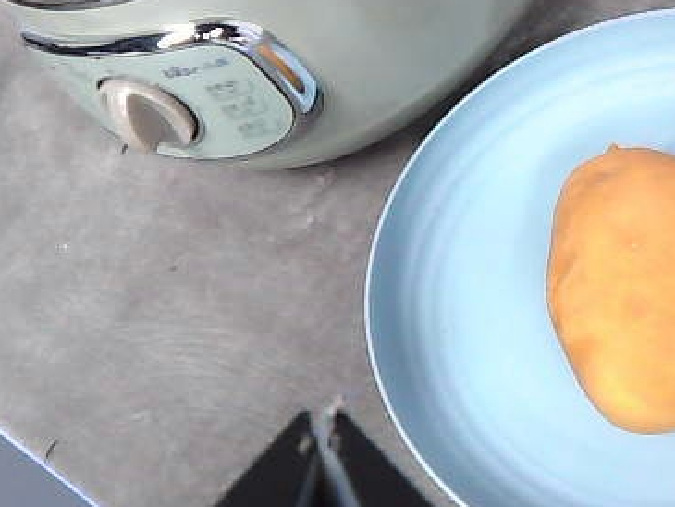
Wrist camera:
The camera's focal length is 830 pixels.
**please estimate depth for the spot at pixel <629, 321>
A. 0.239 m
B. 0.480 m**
A

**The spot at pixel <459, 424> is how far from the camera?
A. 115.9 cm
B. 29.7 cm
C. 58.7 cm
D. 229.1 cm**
B

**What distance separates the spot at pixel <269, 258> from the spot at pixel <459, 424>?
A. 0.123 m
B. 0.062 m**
A

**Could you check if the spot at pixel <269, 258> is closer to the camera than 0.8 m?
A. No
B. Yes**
B

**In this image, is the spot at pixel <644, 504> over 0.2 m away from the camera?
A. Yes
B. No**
A

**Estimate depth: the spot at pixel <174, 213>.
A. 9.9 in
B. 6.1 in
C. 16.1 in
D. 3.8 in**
C

